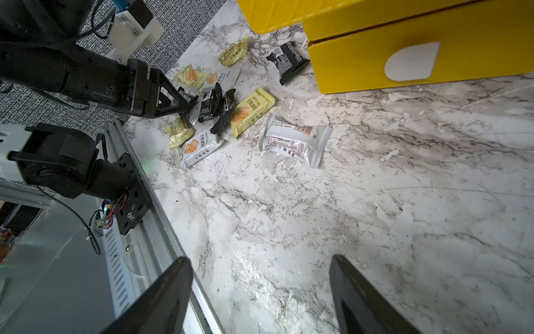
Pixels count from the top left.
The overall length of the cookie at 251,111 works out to 7.9 cm.
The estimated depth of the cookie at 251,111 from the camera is 30.1 cm.
